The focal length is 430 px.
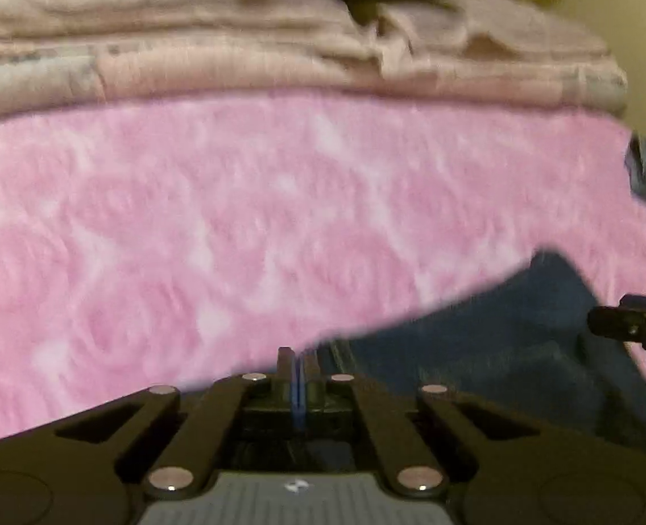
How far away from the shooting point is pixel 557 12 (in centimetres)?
166.1

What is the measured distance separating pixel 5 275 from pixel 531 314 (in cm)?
38.1

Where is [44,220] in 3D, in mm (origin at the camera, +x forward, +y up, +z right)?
(314, 36, -244)

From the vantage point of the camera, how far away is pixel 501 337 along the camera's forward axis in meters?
0.240

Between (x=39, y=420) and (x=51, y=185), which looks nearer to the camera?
(x=39, y=420)

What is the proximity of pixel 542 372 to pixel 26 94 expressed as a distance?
2.145 ft

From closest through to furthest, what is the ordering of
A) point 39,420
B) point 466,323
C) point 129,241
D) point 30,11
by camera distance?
point 39,420 < point 466,323 < point 129,241 < point 30,11

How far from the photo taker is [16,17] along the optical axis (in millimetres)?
410

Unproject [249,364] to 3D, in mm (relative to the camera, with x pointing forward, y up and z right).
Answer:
(242, -60, -42)

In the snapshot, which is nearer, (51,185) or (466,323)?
(466,323)

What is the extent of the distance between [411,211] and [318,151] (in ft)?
0.444

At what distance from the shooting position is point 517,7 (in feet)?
2.535

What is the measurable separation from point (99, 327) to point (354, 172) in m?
0.295

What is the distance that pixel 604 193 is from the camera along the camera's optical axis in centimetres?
51.0

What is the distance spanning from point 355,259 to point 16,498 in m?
0.297

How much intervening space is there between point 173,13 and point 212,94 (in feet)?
0.446

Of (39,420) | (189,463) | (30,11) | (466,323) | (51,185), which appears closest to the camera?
(189,463)

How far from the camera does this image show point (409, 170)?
0.455m

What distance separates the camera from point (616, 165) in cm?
61.1

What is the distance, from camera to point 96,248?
0.299 meters

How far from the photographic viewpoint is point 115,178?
1.241 feet

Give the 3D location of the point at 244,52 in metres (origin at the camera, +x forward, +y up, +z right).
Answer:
(0.529, 0.292, -0.106)
